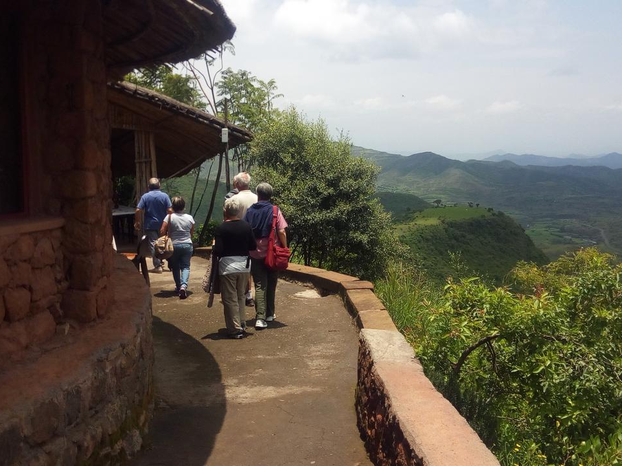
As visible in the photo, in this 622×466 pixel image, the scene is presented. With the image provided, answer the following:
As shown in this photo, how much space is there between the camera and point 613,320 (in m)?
5.51

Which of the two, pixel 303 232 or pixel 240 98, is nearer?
pixel 303 232

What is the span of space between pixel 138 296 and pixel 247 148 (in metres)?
15.8

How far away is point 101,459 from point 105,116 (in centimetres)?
248

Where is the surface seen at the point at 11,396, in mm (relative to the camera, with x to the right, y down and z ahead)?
(-1459, 796, 2909)

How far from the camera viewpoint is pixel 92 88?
4226 millimetres

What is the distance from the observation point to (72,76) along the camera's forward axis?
4.09 m

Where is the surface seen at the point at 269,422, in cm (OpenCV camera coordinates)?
(-33, 151, 481)

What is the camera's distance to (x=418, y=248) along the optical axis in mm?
36524

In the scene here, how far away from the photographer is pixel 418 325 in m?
7.95

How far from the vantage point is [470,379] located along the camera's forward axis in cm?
570

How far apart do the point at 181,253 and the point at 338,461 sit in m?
5.21

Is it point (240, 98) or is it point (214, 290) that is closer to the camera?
point (214, 290)

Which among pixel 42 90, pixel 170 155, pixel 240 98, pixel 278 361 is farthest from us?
pixel 240 98

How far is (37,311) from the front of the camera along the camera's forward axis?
12.3ft

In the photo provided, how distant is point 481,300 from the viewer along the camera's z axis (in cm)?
533

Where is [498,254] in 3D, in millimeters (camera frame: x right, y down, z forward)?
(13997, 1572, 45406)

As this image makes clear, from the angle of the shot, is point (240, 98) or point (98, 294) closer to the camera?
point (98, 294)

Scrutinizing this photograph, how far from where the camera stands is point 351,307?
7994 millimetres

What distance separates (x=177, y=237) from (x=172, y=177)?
7846 millimetres

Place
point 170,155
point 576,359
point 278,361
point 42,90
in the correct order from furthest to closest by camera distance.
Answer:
1. point 170,155
2. point 278,361
3. point 576,359
4. point 42,90

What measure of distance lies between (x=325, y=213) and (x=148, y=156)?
4980mm

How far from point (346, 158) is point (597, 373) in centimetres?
1262
